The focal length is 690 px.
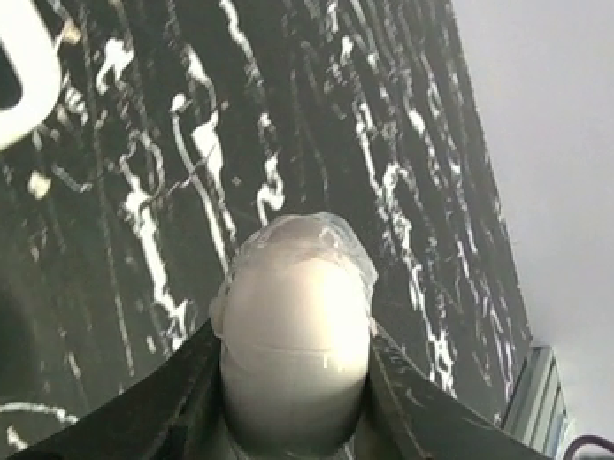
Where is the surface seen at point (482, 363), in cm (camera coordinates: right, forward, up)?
(12.7, 49.8, -9.7)

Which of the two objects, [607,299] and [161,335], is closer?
[161,335]

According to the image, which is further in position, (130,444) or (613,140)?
(613,140)

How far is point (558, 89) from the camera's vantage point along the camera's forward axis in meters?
0.655

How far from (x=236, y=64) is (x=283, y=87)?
0.038m

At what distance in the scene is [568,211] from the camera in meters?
0.684

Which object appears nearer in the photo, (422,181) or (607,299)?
(422,181)

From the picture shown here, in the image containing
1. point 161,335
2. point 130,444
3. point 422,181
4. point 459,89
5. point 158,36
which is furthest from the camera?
point 459,89

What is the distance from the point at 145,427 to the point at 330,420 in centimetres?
3.1

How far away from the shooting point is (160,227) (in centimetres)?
21.6

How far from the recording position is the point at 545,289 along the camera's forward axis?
71.7 centimetres

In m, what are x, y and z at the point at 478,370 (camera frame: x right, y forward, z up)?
(0.122, 0.490, -0.100)

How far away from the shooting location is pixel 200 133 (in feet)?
0.804

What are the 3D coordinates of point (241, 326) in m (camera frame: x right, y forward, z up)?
(-0.010, 0.105, -0.015)

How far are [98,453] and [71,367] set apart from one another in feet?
0.358

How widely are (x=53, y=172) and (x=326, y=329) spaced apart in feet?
0.361

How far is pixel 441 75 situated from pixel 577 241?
0.859ft

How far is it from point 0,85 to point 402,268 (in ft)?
0.918

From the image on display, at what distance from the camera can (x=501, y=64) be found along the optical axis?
669mm

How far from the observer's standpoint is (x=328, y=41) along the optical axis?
1.174 ft

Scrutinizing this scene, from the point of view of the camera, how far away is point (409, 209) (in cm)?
42.1

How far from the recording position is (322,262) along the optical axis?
11.1 centimetres

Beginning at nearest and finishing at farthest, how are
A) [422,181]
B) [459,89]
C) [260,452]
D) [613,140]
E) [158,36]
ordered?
[260,452] < [158,36] < [422,181] < [459,89] < [613,140]
